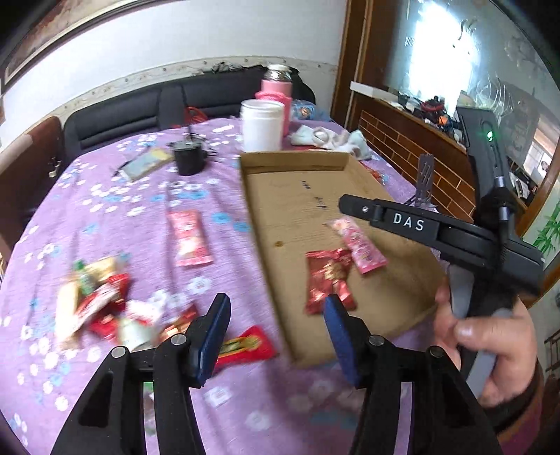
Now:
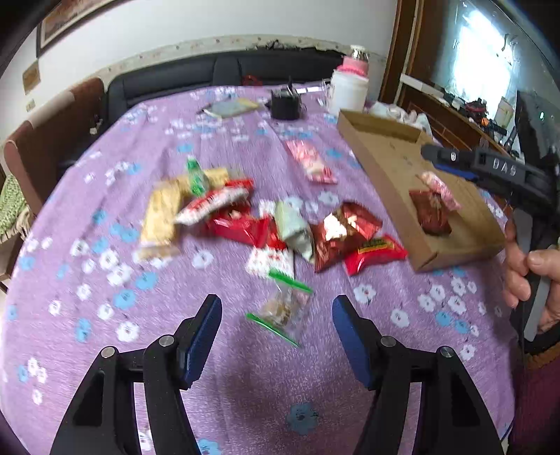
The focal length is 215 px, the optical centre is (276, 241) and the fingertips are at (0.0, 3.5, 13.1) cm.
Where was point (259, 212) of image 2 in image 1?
[128, 313]
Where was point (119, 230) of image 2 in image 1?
[47, 319]
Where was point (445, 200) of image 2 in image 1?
[359, 258]
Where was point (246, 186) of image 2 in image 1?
[120, 282]
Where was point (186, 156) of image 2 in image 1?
[91, 238]
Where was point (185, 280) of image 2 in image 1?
[85, 370]
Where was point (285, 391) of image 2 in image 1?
out of view
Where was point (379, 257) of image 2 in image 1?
[238, 360]
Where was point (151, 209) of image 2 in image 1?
[58, 306]
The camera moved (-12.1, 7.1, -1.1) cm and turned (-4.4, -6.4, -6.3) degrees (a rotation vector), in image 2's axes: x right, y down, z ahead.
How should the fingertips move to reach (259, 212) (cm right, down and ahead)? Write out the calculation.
Match in image 1: (128, 313)
Lens distortion: too large to triangulate
Estimated depth ~ 20.4 cm
Right of the camera = (x - centre x) * depth / focal length = (259 - 276) * 20.4 / 215 = -1.6 cm
Down from the camera = (y - centre y) * depth / focal length = (212 - 241) * 20.4 / 215 = -2.8 cm
From the fingertips = (right, down, depth) - fingertips = (-1.6, -2.8, 20.4) - (0.0, 3.5, 13.1) = (-1.6, -6.3, 7.3) cm
Would the fingertips close on that exact spot? no
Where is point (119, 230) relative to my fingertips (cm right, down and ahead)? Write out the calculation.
Match in image 1: (47, 319)
Lens distortion: too large to triangulate
Estimated depth ~ 18.9 cm
Right of the camera ~ -17.2 cm
Down from the camera ~ -1.2 cm
From the fingertips = (right, down, depth) - fingertips = (-17.2, -1.2, 18.9) - (0.0, 3.5, 13.1) = (-17.2, -4.7, 5.8) cm
Would the fingertips close on that exact spot? no
